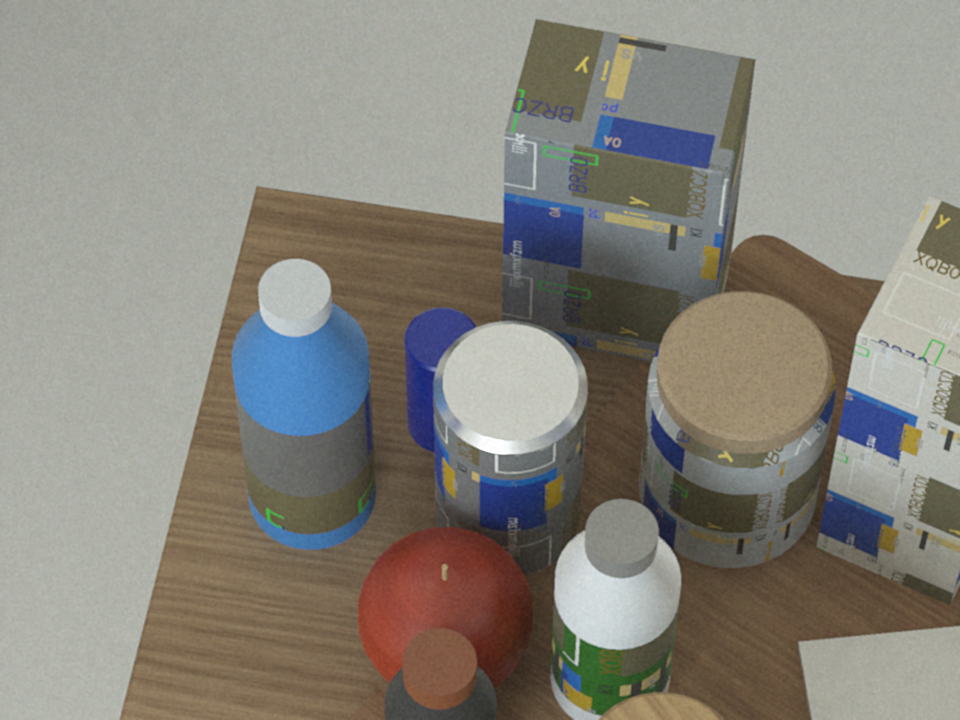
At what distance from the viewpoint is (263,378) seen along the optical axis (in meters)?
1.40

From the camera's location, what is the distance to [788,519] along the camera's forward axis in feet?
4.83

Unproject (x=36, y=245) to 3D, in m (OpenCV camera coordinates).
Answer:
(-0.354, -0.091, 2.644)

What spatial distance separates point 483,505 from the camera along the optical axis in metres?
1.44

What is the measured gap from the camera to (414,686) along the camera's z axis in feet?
4.35

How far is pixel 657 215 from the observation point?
1.45 meters

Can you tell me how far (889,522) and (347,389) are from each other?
0.818 feet

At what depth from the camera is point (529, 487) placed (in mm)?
1425

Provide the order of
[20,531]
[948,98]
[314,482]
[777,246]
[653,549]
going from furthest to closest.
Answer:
1. [948,98]
2. [20,531]
3. [777,246]
4. [314,482]
5. [653,549]

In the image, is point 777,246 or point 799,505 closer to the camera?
point 799,505

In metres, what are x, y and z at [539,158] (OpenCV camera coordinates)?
(0.026, -0.087, 1.434)

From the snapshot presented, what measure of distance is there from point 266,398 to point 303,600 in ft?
0.43

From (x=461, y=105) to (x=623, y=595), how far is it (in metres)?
1.38

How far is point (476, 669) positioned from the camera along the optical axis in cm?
133.4

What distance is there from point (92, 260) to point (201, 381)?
0.14 meters

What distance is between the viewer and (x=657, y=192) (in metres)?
1.44

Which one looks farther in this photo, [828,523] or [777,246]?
[777,246]
